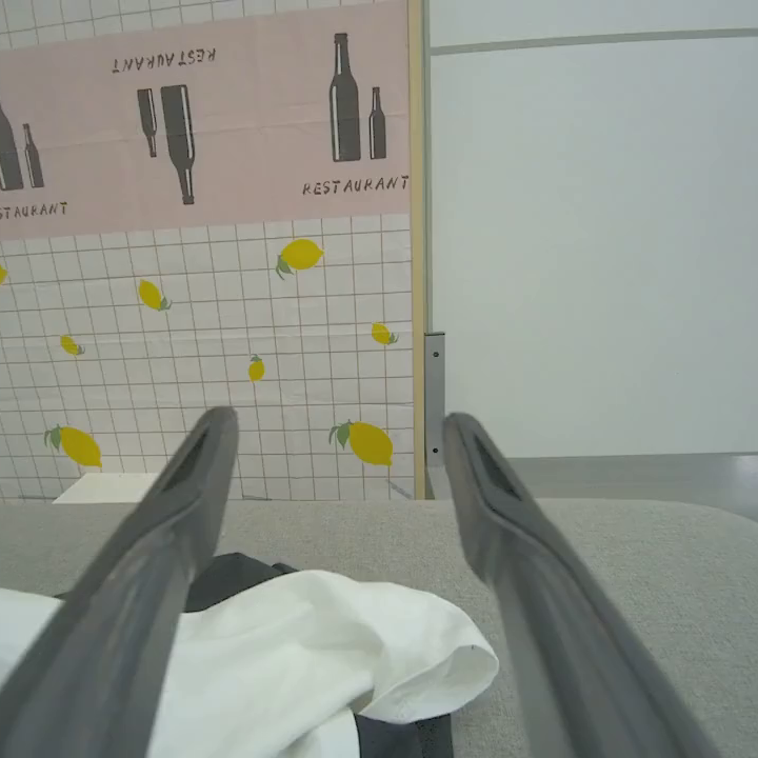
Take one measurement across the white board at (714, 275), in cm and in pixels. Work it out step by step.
True size ≈ 84.0 cm
Edges: (709, 40), (719, 451)
Size in the image = sqrt((719 - 709)^2 + (451 - 40)^2) = 411 px
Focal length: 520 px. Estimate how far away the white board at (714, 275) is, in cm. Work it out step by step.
Distance from the camera = focal length * true size / size in the image = 520 * 84.0 / 411 = 106.3 cm
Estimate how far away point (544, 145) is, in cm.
100.9
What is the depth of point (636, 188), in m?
1.01
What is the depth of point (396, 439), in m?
1.01
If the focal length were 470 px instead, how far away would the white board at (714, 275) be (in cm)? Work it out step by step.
Distance from the camera = focal length * true size / size in the image = 470 * 84.0 / 411 = 96.1 cm
